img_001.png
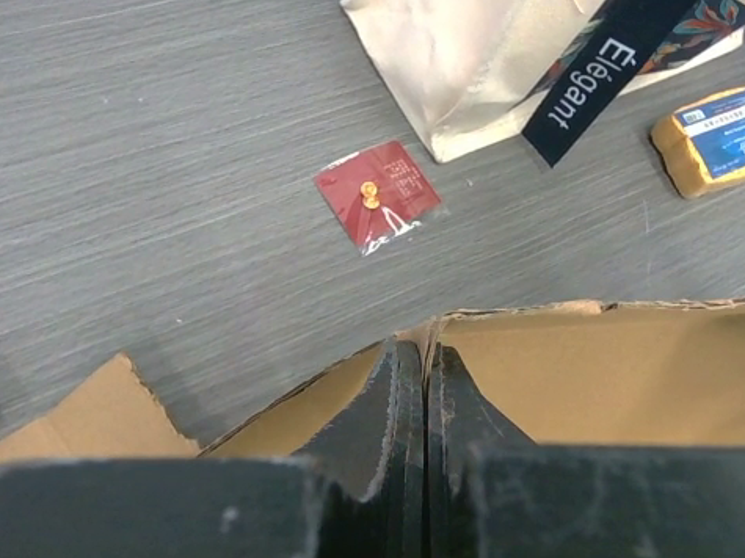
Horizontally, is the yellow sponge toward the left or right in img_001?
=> right
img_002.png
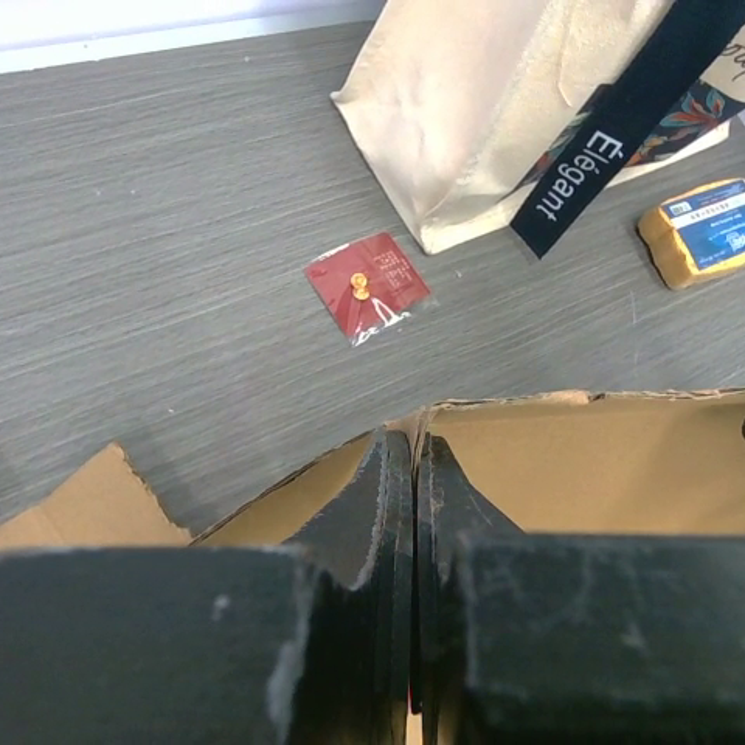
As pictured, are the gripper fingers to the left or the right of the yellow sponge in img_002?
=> left
